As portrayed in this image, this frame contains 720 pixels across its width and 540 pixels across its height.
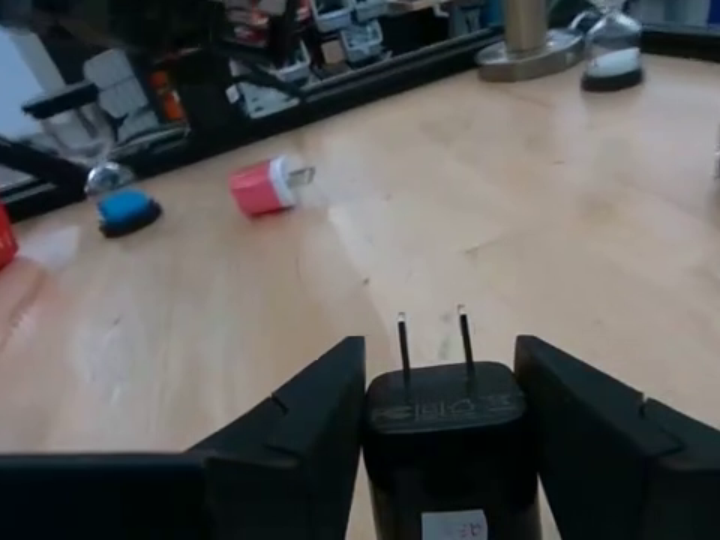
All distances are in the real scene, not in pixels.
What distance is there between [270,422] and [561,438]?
4.8cm

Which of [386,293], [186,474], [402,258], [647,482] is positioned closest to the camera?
[186,474]

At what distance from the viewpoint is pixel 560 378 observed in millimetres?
80

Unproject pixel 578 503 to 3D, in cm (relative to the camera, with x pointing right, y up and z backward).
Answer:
(3.5, -3.7, -7.4)

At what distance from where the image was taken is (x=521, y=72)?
0.42 m

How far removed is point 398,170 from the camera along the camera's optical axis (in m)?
0.33

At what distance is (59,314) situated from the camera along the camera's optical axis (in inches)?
11.39

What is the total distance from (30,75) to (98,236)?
13.084 feet

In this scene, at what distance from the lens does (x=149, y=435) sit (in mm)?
183

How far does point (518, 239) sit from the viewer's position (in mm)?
222

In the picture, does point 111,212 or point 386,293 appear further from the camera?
point 111,212

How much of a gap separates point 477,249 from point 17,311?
280 millimetres

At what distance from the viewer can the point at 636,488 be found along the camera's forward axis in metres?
0.06

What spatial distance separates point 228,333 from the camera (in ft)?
0.74

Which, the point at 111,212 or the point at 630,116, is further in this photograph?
the point at 111,212

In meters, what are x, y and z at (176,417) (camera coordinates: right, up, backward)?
(-0.069, -0.056, -0.188)

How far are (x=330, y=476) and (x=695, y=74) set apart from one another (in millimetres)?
394
